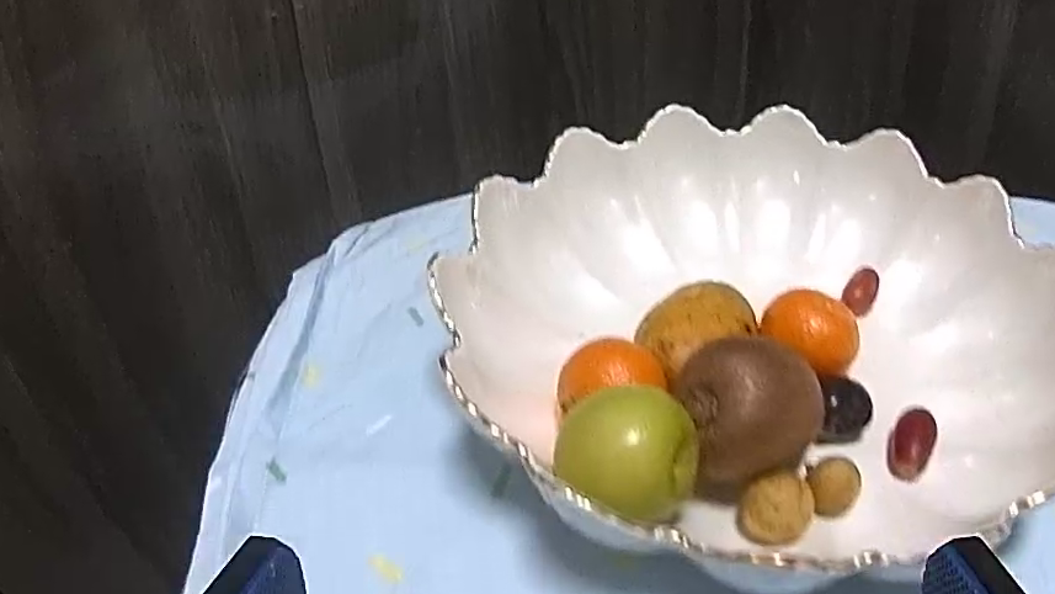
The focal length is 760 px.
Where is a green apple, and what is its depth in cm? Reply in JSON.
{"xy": [624, 449], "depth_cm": 23.1}
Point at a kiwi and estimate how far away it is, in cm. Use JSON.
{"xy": [755, 399], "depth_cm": 25.5}
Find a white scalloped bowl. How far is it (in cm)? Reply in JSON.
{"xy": [974, 338], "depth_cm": 33.5}
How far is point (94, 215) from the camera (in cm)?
38.9
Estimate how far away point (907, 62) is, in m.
0.580
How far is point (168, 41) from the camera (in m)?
0.370
